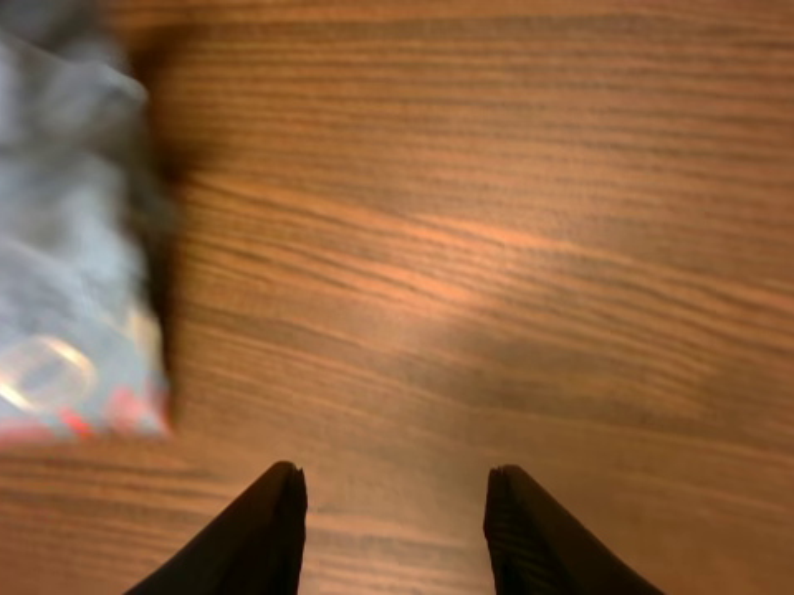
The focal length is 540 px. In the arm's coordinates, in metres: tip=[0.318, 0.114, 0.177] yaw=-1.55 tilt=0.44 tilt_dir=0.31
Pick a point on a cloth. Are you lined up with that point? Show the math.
Cloth: pixel (14, 333)
Spot straight below the gripper: (443, 360)
Offset right in the image ≈ -0.228 m
Offset up in the image ≈ 0.013 m
Image right, in the arm's axes = (cos(yaw), sin(yaw)) = (cos(-1.55), sin(-1.55)) = (0.021, -1.000)
Image up, in the arm's axes = (-sin(yaw), cos(yaw)) = (1.000, 0.021)
Move = offset right × image right + offset up × image up = -0.228 × (0.021, -1.000) + 0.013 × (1.000, 0.021) = (0.008, 0.228) m
Goal = tip + move = (0.318, 0.114) + (0.008, 0.228) = (0.326, 0.342) m
Distance to move = √(0.008² + 0.228²) = 0.228 m
Lined up (within 0.02 m)? 0.228 ≥ 0.02, so no
